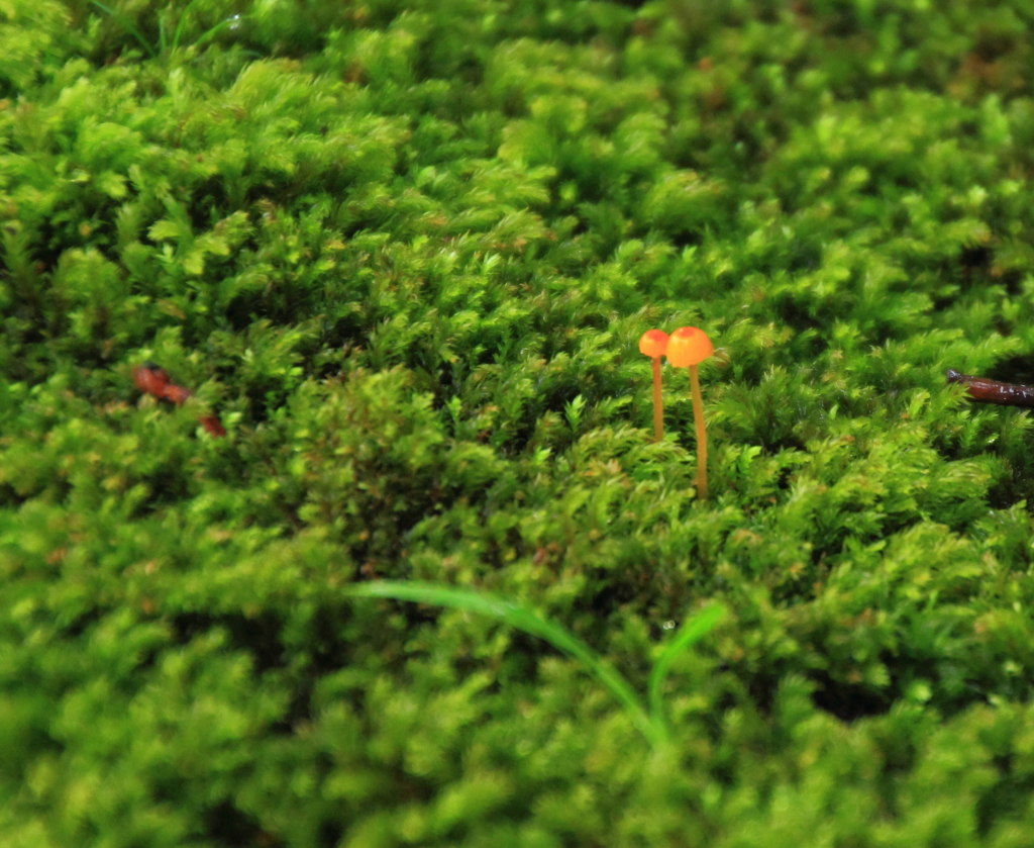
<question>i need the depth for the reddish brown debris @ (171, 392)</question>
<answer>Somewhere near 15.8 cm.</answer>
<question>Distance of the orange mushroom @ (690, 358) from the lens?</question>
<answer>The camera is 15.4 cm from the orange mushroom @ (690, 358).</answer>
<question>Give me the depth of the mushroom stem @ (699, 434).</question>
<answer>Its depth is about 15.8 cm.</answer>
